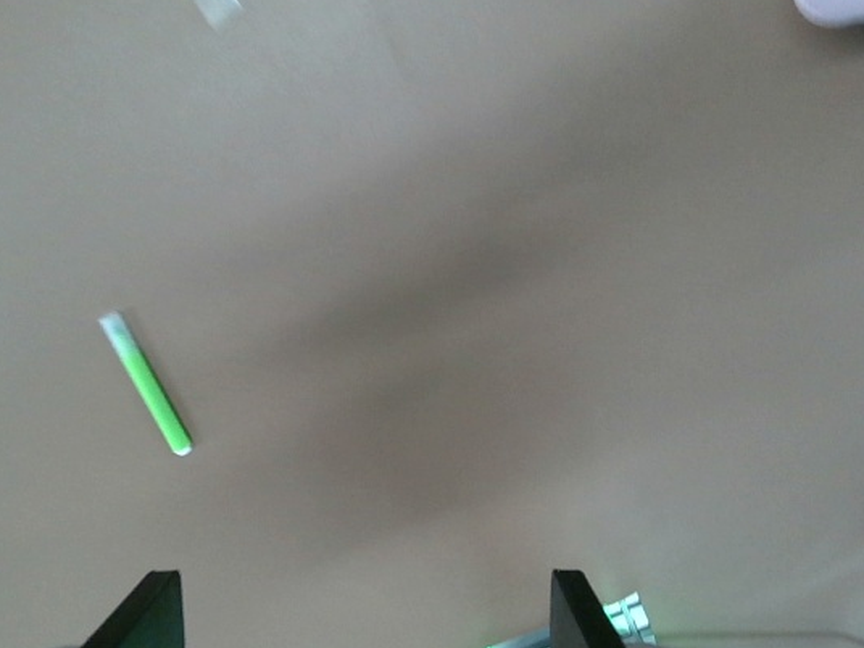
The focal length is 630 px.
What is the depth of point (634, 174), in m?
0.467
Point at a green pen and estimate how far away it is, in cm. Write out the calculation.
Position in the image: (139, 371)
Endpoints: (108, 315), (186, 454)
Apparent size = sqrt((186 - 108)**2 + (454 - 315)**2) = 159 px
True size ~ 13.4 cm
Distance from the camera = focal length * true size / apparent size = 630 * 13.4 / 159 = 53.1 cm
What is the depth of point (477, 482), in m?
0.569
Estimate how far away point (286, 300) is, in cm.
49.1
